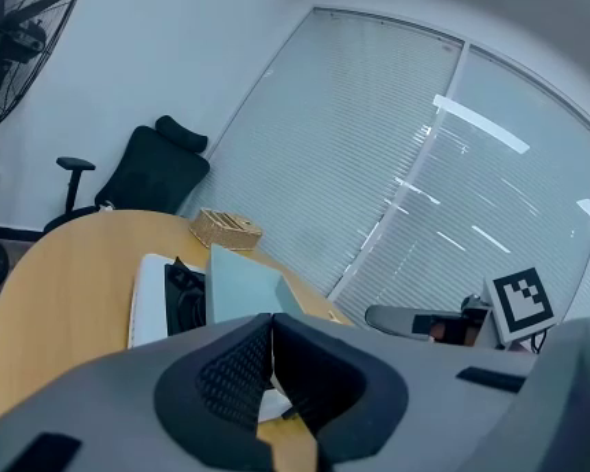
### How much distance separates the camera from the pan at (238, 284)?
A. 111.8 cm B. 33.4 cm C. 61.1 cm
B

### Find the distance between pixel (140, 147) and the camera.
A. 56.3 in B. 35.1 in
B

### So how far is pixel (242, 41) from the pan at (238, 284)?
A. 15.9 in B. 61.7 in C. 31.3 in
B

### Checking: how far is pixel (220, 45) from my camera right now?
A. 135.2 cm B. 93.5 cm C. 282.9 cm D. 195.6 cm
B

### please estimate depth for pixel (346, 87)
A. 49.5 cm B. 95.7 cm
B

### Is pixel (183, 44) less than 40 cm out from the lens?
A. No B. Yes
A

